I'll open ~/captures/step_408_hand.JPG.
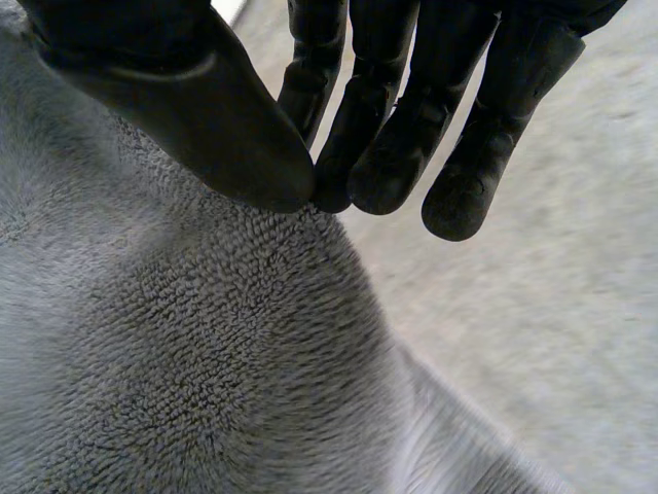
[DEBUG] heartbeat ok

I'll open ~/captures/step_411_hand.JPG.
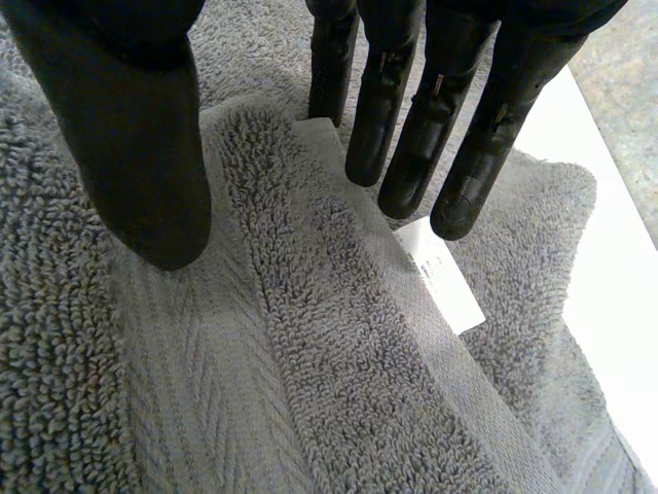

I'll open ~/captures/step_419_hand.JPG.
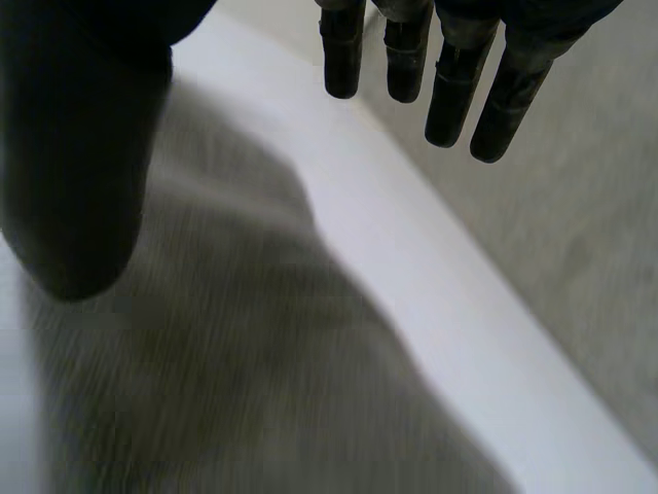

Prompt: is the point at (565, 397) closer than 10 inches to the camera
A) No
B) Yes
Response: A

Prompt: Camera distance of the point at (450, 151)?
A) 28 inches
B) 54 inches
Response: A

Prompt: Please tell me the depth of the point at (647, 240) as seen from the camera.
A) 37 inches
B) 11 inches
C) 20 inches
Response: C

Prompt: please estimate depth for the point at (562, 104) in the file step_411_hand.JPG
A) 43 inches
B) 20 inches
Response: B

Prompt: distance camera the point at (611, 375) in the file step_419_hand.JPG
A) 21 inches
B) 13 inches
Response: A

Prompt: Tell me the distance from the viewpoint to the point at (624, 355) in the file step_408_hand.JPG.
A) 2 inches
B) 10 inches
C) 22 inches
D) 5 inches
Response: C

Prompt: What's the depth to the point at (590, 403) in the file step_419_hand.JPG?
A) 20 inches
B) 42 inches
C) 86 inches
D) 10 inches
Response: A

